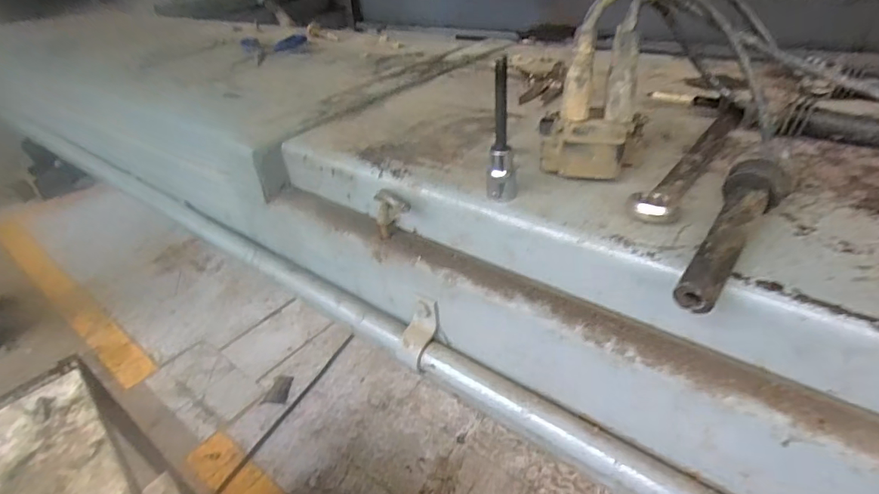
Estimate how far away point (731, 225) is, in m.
0.249
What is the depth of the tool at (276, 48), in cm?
81.3
